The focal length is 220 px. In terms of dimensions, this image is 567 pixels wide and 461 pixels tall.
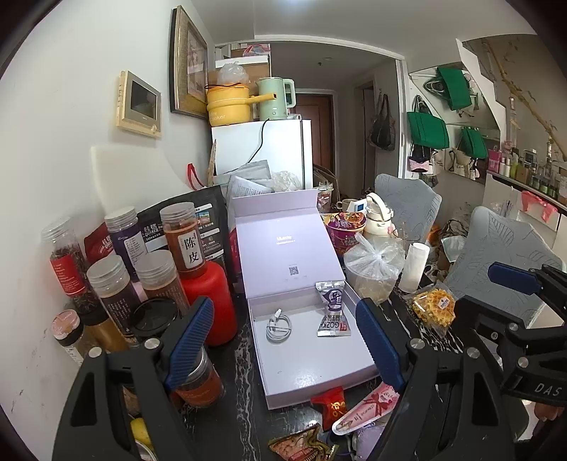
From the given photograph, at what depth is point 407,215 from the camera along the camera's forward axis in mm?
782

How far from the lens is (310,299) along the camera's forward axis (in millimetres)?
471

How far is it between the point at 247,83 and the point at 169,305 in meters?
1.070

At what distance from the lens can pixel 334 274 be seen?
478 mm

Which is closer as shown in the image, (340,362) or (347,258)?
(340,362)

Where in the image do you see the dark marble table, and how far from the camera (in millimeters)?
(245,408), 268 millimeters

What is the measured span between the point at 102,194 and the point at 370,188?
116.07 inches

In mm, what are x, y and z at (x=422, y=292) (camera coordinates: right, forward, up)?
(352, 454, -131)

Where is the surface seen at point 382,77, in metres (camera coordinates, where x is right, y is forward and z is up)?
(1.096, 1.704, 1.789)

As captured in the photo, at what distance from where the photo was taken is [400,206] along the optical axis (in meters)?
0.839

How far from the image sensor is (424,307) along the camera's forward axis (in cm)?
38.5

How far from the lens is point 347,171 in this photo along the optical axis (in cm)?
353.1

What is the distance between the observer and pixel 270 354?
36.7cm

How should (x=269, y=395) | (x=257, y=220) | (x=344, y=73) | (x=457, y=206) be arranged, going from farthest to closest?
(x=344, y=73) → (x=457, y=206) → (x=257, y=220) → (x=269, y=395)

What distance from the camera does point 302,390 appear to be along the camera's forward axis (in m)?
0.257

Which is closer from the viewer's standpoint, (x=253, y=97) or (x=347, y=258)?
(x=347, y=258)

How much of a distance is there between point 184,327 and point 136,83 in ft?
1.958

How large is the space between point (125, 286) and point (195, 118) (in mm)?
989
